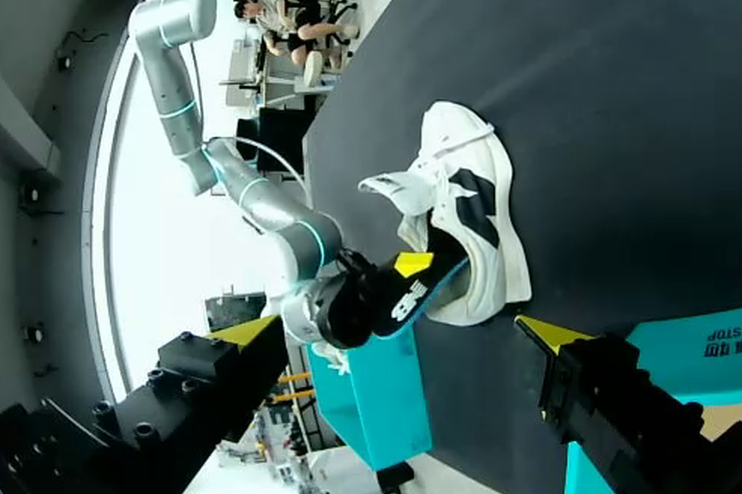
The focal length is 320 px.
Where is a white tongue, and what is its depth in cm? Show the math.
Location: (407, 190)
Endpoints: (378, 176), (431, 205)
Apparent size = sqrt((431 - 378)^2 + (205 - 176)^2) = 60 px
Actual size ≈ 6.5 cm
Depth = focal length * actual size / apparent size = 320 * 6.5 / 60 = 34.7 cm
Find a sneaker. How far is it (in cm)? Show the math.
Location: (453, 190)
Endpoints: (421, 148), (505, 305)
Apparent size = sqrt((505 - 421)^2 + (305 - 148)^2) = 178 px
Actual size ≈ 21.1 cm
Depth = focal length * actual size / apparent size = 320 * 21.1 / 178 = 37.9 cm
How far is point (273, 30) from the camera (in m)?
2.78
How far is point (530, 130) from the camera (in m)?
0.34
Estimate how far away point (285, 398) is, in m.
2.26
